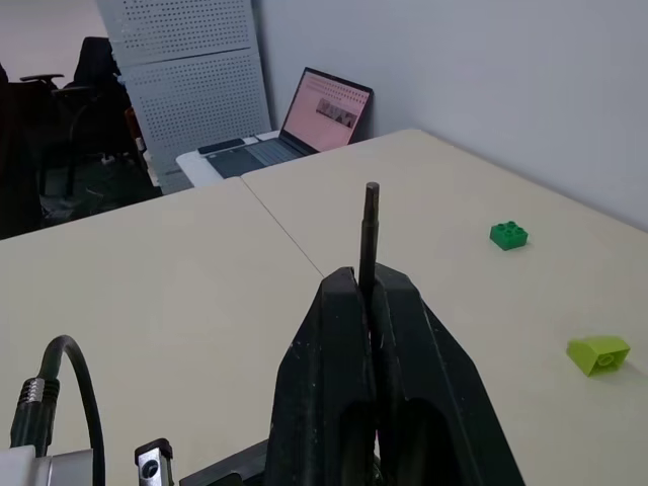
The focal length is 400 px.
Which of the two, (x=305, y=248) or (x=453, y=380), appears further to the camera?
(x=305, y=248)

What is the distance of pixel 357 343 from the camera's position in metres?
0.068

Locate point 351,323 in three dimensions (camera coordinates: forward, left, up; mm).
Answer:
(72, -5, -14)

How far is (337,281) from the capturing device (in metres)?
0.084

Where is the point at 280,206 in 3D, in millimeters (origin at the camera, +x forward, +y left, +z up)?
(662, 69, 64)

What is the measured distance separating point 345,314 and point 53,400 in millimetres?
124

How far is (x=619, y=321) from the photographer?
16.35 inches

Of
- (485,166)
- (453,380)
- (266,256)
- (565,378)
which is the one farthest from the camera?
(485,166)

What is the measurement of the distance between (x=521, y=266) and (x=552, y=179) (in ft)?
0.783

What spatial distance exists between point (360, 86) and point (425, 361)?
108.0 centimetres

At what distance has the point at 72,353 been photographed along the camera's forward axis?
18.6 cm

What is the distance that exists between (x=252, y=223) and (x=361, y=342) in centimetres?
56.9

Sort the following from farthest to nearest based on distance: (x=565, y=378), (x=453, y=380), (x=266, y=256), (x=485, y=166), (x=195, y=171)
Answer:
1. (x=195, y=171)
2. (x=485, y=166)
3. (x=266, y=256)
4. (x=565, y=378)
5. (x=453, y=380)

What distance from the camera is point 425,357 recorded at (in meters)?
0.065

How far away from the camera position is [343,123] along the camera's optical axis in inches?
42.90

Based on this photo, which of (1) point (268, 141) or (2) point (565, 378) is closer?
(2) point (565, 378)

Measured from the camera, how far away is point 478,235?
55.8cm

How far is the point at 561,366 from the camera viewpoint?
1.237ft

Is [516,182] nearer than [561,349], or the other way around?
[561,349]

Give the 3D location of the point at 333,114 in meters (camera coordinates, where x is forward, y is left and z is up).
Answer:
(1.135, -0.032, 0.372)

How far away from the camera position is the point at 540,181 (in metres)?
0.671

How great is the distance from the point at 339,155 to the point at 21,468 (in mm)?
739

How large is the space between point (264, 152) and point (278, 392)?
4.031 ft
